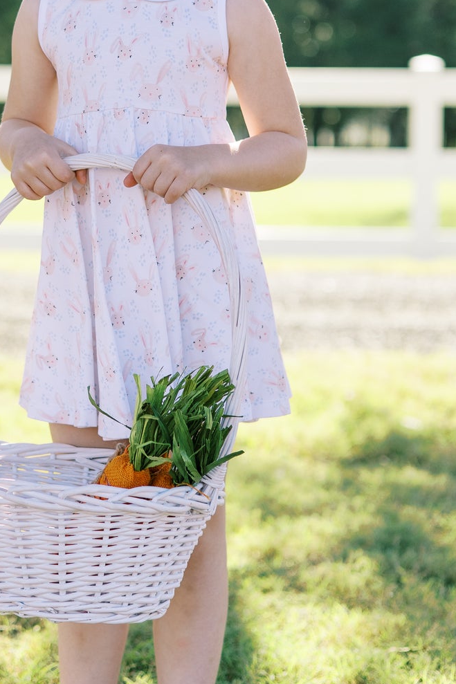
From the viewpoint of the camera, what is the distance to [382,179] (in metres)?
9.21

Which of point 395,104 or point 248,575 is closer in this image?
point 248,575

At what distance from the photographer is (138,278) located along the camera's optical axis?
2.21 meters

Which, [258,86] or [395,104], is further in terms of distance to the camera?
[395,104]

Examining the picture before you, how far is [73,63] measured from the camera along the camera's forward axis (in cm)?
227

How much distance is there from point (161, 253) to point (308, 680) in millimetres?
949

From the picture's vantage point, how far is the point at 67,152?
2.19m

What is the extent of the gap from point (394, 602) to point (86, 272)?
4.07ft

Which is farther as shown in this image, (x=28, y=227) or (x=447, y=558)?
(x=28, y=227)

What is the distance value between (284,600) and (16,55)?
1.40 meters

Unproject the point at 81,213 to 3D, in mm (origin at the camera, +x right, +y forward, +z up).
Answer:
(-251, 2270, 220)

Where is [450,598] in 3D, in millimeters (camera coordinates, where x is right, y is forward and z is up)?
(498, 3130, -573)

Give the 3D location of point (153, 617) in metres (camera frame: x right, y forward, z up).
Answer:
(-0.11, 2.08, -0.42)

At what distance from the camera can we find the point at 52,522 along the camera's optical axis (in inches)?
78.7

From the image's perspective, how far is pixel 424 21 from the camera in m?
37.7

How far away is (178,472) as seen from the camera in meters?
2.05

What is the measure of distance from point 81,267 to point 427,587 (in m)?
1.33

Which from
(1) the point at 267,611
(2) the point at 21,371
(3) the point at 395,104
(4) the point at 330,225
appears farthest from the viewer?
(4) the point at 330,225

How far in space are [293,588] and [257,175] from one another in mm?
1332

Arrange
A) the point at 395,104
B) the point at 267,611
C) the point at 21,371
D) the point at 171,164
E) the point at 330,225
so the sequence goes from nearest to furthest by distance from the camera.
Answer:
the point at 171,164
the point at 267,611
the point at 21,371
the point at 395,104
the point at 330,225

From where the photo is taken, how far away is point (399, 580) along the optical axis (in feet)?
10.7

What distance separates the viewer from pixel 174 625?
232 cm

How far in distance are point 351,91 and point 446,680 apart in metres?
6.59
